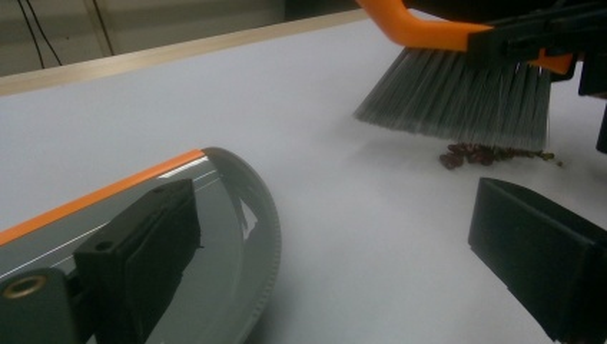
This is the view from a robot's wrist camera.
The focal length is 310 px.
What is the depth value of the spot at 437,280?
0.177 metres
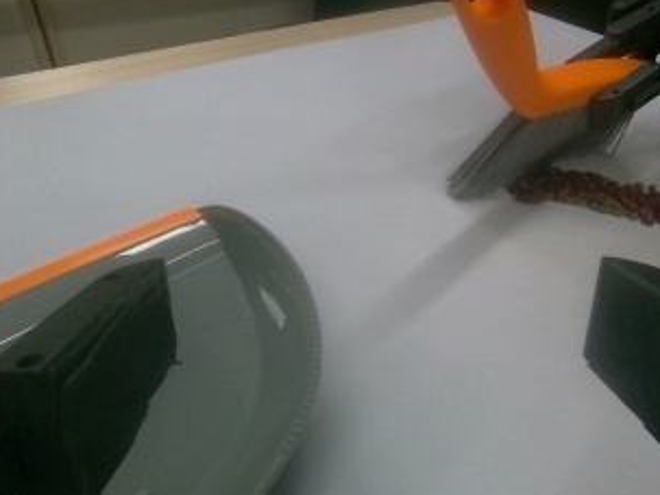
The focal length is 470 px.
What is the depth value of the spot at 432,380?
0.185 metres
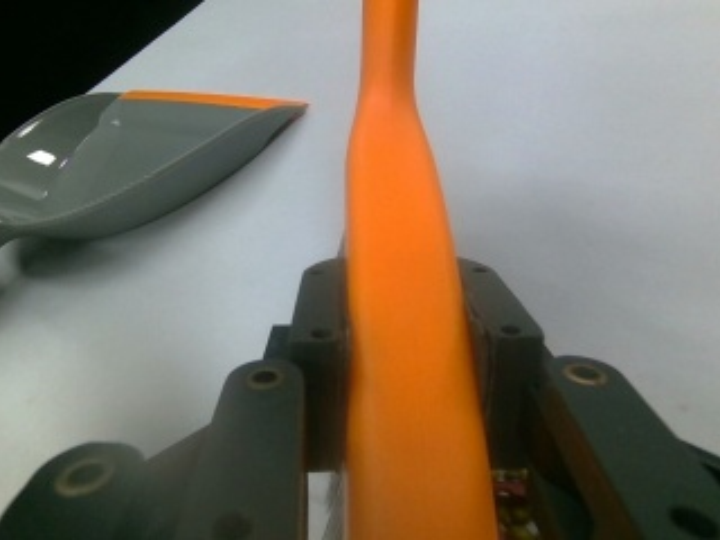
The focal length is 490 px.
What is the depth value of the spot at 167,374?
0.181 metres
